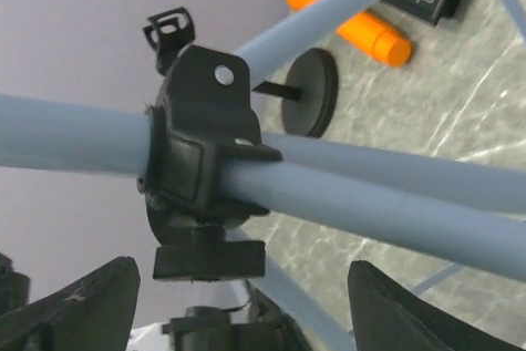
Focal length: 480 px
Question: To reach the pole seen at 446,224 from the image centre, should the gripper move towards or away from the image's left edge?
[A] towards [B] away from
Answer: B

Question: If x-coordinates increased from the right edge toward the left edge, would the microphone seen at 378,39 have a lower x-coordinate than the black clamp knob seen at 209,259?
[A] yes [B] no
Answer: A

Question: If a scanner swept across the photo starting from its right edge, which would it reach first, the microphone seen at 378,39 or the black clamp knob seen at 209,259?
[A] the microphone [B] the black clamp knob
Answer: A

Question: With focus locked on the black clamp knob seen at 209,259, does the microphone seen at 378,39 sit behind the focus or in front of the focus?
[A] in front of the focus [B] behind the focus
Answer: B

